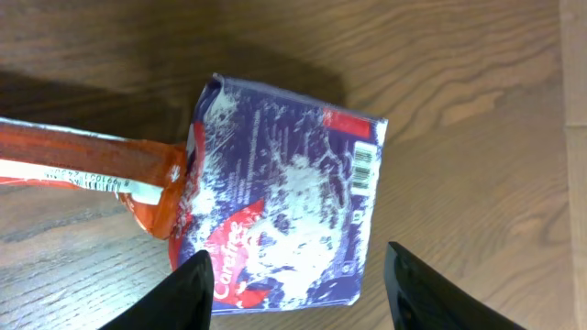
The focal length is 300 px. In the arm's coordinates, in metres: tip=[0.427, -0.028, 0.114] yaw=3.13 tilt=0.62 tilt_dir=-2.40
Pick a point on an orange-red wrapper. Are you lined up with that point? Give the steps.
Orange-red wrapper: at (83, 165)
Spot straight below the gripper: (235, 231)
Error right in the image ≈ -0.065 m
Error up in the image ≈ 0.032 m
Image right, in the arm's axes = (cos(yaw), sin(yaw)) = (cos(3.13), sin(3.13)) = (-1.000, 0.012)
Image up, in the arm's axes = (-sin(yaw), cos(yaw)) = (-0.012, -1.000)
Move = error right × image right + error up × image up = -0.065 × (-1.000, 0.012) + 0.032 × (-0.012, -1.000) = (0.065, -0.033) m
Goal = tip + move = (0.427, -0.028) + (0.065, -0.033) = (0.492, -0.061) m
Length of the move = √(0.065² + (-0.033)²) = 0.073 m
Lined up (within 0.02 m)? 0.073 ≥ 0.02, so no
